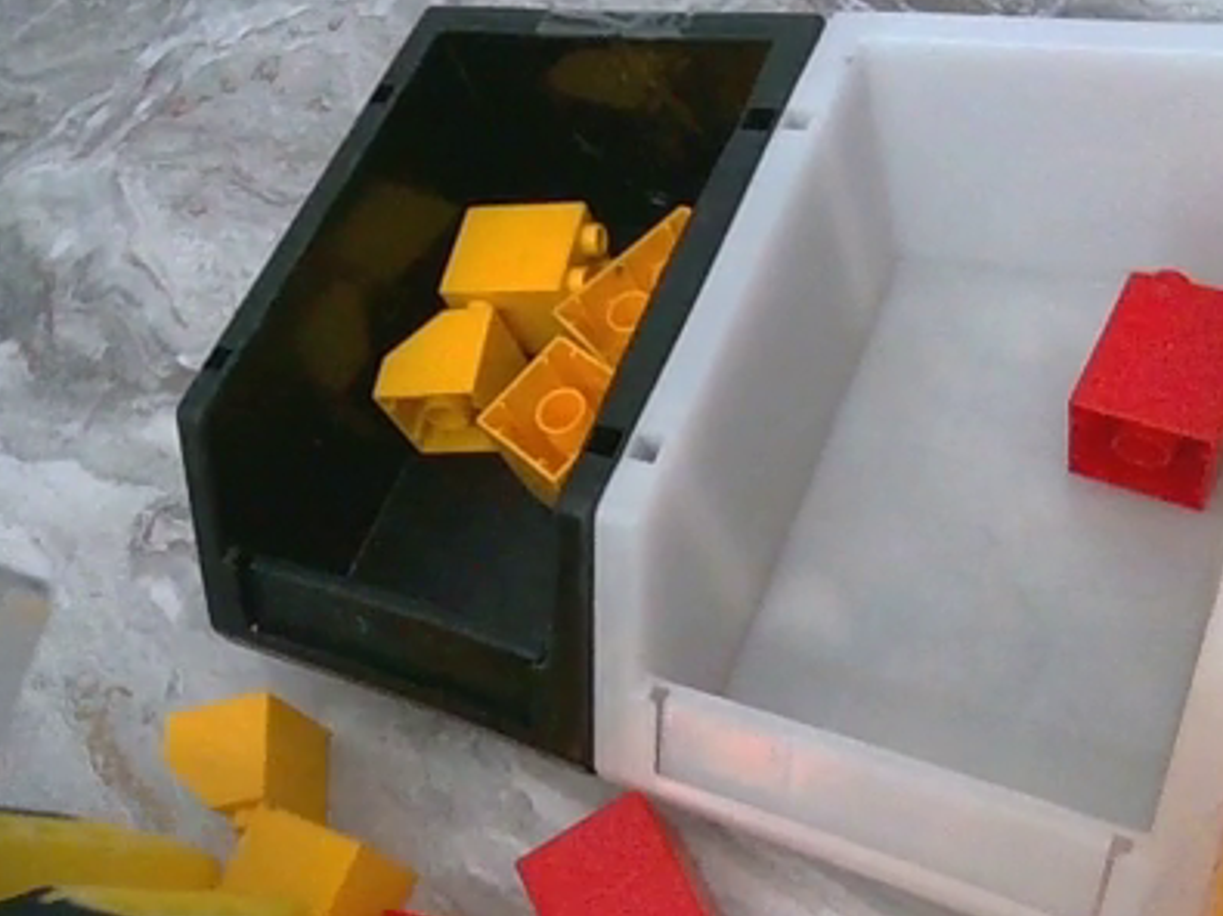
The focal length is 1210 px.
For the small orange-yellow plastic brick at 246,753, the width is 2.9cm.
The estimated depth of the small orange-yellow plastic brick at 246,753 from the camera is 30.2cm.
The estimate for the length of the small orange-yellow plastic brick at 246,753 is 4.2cm.
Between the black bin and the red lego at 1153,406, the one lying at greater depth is the black bin.
